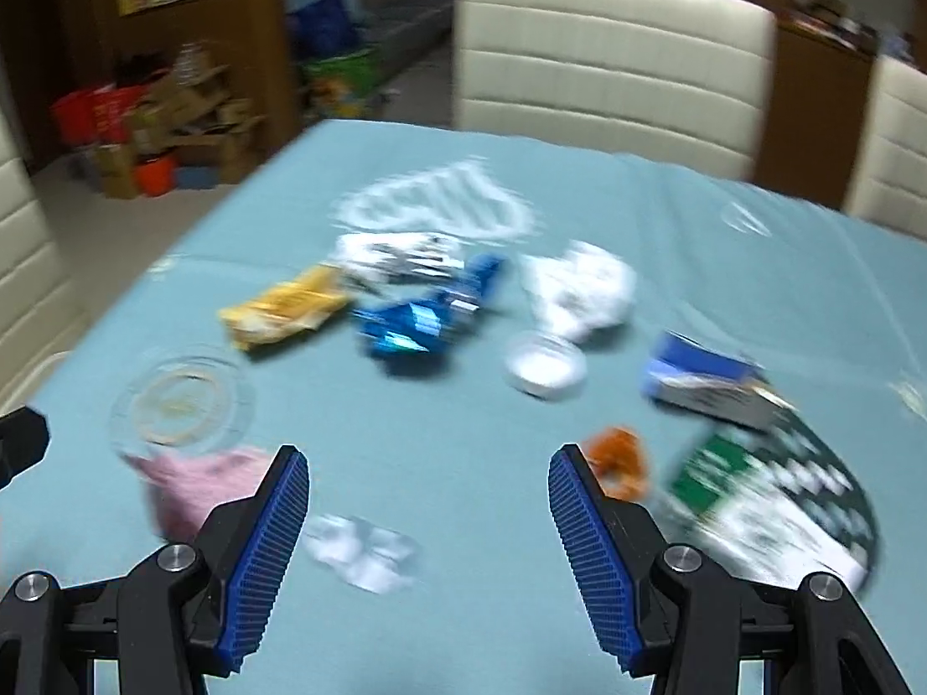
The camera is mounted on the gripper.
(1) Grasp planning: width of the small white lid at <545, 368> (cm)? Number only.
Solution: 4.5
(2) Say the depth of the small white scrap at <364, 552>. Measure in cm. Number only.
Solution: 21.7
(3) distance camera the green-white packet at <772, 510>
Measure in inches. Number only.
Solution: 7.1
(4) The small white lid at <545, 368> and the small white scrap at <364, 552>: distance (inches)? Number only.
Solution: 5.6
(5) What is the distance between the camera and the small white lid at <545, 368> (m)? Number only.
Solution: 0.286
